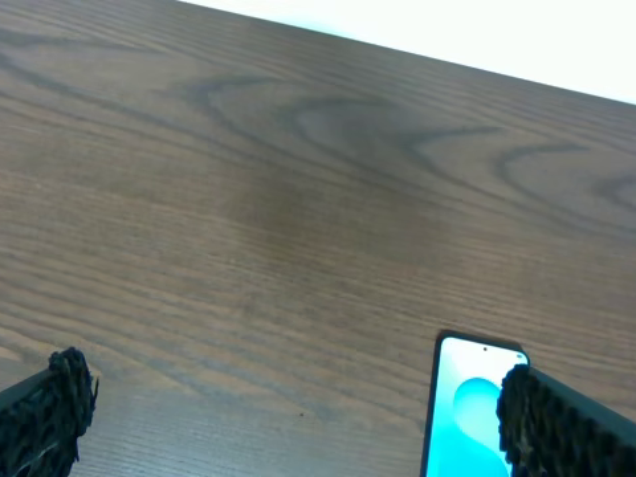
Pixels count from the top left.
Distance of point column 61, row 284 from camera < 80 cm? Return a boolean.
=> true
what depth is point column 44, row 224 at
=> about 33.6 cm
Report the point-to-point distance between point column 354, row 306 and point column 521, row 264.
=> about 15.6 cm
